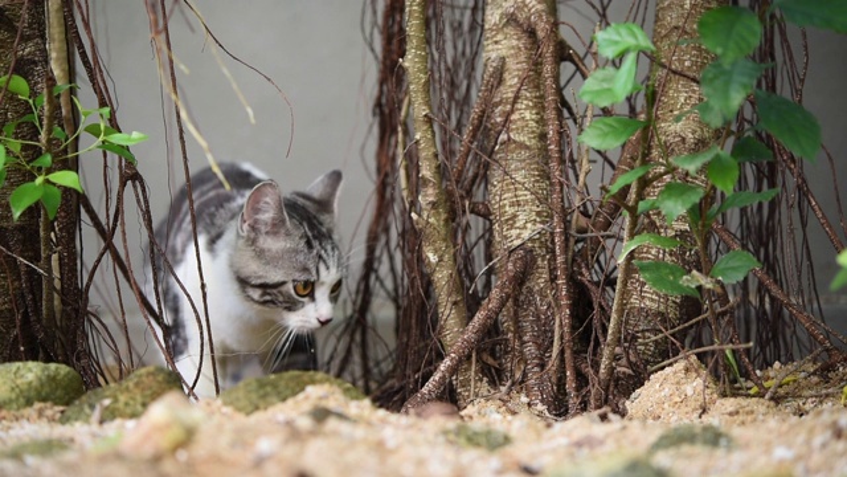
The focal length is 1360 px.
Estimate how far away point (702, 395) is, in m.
1.009
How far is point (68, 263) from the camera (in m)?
1.070
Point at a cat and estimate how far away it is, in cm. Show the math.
Pixel: (248, 274)
Endpoints: (211, 396), (274, 182)
Apparent size = √((274 - 211)² + (396 - 182)²) = 223 px
Real size ≈ 21.4 cm
Distance from the camera = focal length × real size / apparent size = 1360 × 21.4 / 223 = 130.5 cm
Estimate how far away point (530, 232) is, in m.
1.123
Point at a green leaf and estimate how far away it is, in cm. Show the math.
Pixel: (609, 133)
Endpoints: (579, 141), (646, 122)
Apparent size = √((646 - 579)² + (141 - 122)²) = 70 px
Real size ≈ 4.5 cm
Distance from the camera = focal length × real size / apparent size = 1360 × 4.5 / 70 = 87.4 cm
